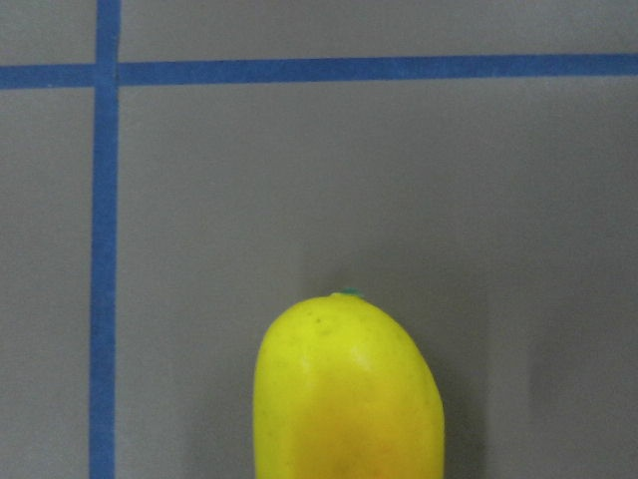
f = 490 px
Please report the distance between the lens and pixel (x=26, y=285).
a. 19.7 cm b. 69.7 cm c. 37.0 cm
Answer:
a.
